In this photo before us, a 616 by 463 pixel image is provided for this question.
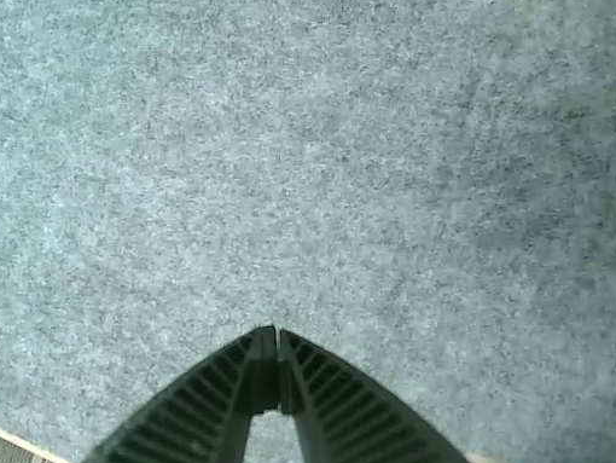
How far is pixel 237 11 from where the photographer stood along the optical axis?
0.834ft

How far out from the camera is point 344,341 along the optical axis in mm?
252

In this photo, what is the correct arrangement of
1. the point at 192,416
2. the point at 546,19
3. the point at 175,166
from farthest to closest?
the point at 175,166, the point at 546,19, the point at 192,416

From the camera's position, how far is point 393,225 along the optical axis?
9.63 inches

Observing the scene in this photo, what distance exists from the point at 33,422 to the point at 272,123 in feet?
0.65

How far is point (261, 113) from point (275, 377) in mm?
162

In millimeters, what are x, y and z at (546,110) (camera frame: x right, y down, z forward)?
(100, -51, 231)

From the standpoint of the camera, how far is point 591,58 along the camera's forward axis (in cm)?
22.7

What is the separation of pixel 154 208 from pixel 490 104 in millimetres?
162

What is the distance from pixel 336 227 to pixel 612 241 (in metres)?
0.12

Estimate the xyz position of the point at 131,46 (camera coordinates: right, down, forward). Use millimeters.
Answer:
(-85, -89, 265)

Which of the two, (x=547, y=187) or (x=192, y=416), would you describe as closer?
(x=192, y=416)

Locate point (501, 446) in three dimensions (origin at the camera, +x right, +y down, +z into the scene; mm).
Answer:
(84, 94, 235)

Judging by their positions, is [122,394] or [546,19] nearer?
[546,19]

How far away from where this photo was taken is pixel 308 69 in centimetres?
24.9

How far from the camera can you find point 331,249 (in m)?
0.25

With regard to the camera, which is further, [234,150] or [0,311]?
[0,311]

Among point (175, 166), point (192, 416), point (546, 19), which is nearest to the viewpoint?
point (192, 416)

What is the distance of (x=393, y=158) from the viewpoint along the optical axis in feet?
0.80

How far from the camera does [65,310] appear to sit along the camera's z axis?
0.28 metres

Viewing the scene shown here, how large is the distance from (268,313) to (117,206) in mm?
92

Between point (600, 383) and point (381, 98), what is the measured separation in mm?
154

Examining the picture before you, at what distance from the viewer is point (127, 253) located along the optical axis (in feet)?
0.89
